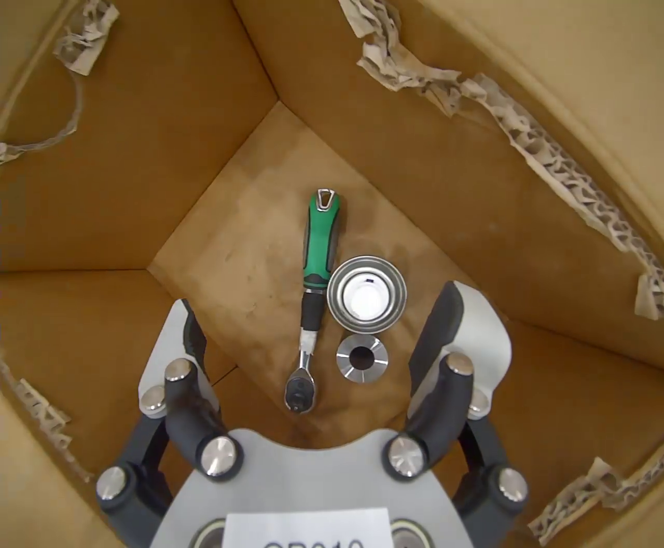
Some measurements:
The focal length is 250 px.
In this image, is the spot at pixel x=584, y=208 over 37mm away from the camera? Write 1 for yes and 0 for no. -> 1
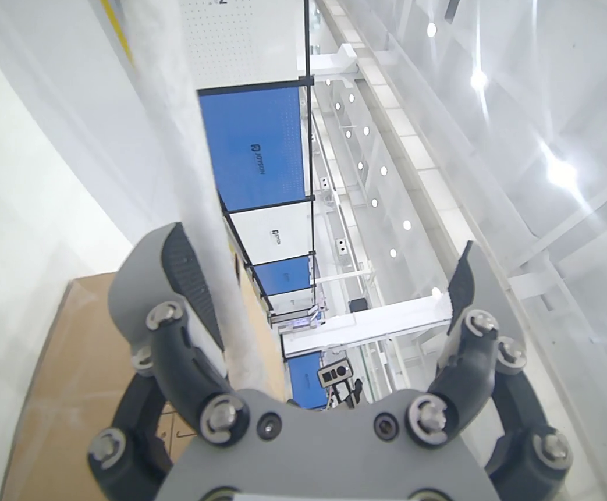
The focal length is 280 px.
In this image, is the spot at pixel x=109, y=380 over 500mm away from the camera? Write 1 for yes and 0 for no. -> 0
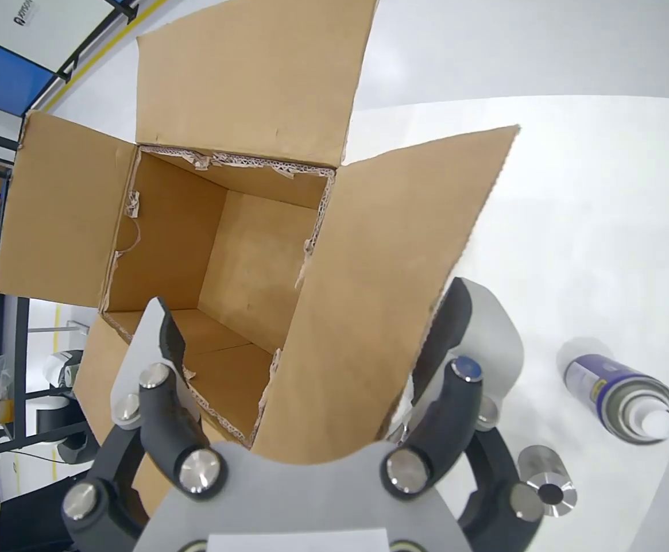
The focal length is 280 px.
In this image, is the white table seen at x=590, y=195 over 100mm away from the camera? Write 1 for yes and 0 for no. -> 1
